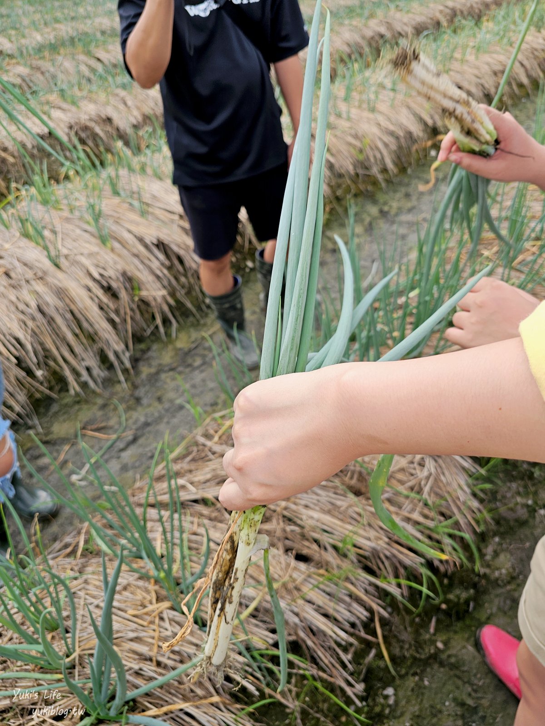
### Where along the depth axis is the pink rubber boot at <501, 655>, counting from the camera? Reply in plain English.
963 mm from the camera.

